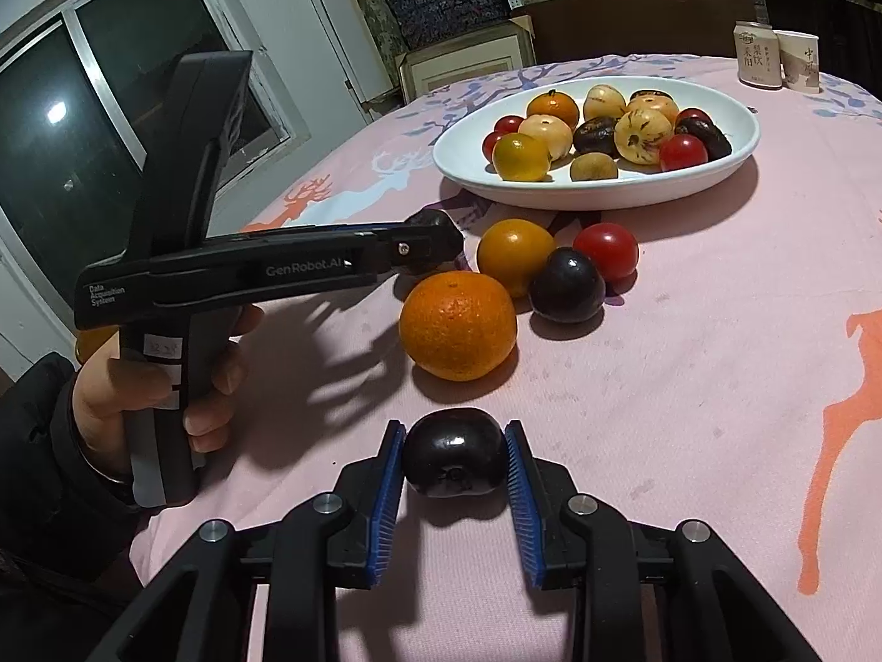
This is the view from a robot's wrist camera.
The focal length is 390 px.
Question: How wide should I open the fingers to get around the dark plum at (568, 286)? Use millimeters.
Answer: 29 millimeters

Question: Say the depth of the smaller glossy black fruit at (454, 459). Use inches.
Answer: 4.2 inches

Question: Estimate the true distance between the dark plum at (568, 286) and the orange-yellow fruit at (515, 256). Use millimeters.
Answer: 30 millimeters

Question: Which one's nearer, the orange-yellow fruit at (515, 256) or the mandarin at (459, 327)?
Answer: The mandarin

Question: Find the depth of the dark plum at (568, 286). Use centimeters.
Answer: 14.9 centimeters

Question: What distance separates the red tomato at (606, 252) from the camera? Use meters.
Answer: 0.159 meters

